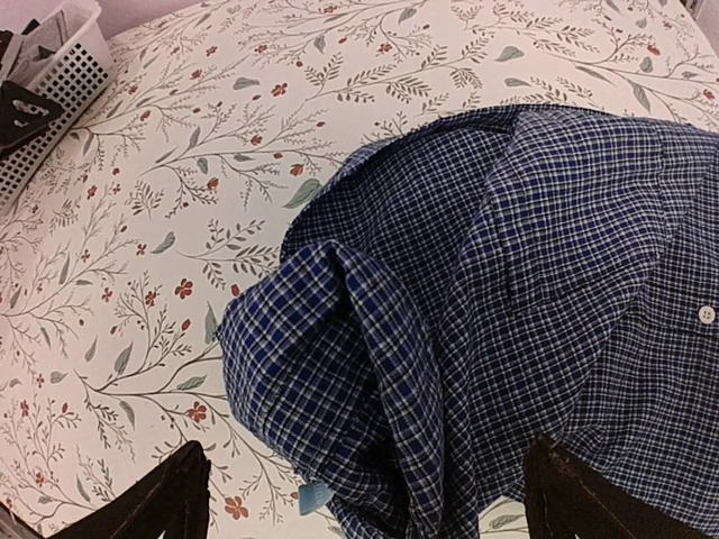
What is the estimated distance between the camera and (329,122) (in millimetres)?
302

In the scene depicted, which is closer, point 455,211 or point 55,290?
point 455,211

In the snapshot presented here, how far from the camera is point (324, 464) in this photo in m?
0.12

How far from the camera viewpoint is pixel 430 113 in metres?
0.29

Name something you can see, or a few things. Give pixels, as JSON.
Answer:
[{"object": "small pale blue tag", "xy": [316, 498]}]

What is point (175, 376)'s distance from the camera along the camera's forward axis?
0.26 metres

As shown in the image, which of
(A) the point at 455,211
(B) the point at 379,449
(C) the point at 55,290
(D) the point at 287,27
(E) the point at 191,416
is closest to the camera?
(B) the point at 379,449

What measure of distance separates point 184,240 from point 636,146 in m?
0.33

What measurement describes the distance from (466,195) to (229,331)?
0.514ft

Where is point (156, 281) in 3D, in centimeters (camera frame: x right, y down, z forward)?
(-16.9, 1.1, 28.6)

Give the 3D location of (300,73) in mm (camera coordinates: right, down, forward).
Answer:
(-58, -185, 331)

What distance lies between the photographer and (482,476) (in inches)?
6.50

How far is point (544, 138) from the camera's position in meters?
0.18

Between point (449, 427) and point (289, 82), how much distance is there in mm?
320

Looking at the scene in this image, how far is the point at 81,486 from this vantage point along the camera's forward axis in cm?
23.9

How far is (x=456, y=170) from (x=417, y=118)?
86 mm

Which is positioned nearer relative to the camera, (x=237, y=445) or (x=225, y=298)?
(x=237, y=445)

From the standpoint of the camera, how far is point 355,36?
33.6 cm
